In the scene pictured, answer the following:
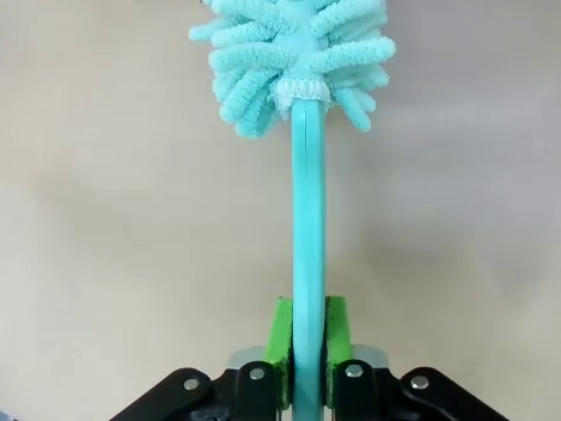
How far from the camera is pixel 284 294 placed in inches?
11.17

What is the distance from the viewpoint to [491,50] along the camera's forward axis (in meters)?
0.227

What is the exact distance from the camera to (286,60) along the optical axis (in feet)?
0.378

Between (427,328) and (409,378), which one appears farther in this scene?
(427,328)

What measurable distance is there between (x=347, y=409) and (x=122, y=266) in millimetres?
272

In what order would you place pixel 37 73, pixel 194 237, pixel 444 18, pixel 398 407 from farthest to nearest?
pixel 37 73 > pixel 194 237 > pixel 444 18 > pixel 398 407

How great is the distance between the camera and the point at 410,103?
0.246 m

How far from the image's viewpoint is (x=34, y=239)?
0.353m

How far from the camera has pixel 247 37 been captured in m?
0.117

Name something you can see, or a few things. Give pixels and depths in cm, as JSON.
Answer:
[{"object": "duster", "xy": [305, 172], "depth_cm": 12.2}]

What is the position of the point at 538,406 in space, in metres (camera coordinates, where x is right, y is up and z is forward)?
(0.177, -0.137, 0.238)

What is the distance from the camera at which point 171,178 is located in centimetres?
30.0

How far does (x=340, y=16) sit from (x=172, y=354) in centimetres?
28.4

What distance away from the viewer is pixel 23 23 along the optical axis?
13.09 inches

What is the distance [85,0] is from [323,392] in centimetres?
34.6

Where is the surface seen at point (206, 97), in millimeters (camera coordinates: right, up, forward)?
(-51, 77, 284)

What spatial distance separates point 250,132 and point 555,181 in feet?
0.655

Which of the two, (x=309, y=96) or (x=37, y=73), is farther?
(x=37, y=73)
